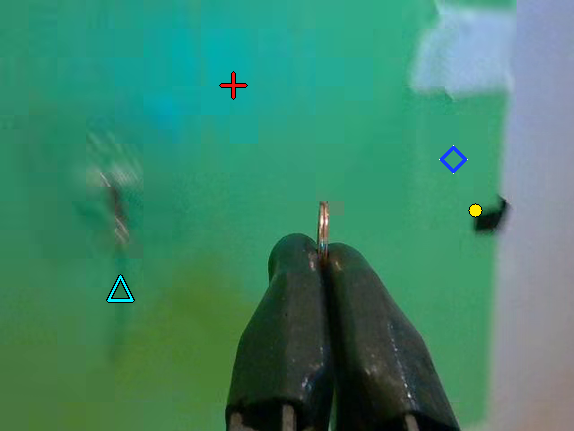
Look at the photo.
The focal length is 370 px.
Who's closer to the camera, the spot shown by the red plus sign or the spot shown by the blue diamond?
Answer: the spot shown by the red plus sign
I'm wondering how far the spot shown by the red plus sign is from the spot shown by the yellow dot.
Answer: approximately 6.9 in
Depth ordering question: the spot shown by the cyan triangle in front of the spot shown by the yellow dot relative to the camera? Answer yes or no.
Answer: yes
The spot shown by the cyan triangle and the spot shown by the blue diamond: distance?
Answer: approximately 7.5 in
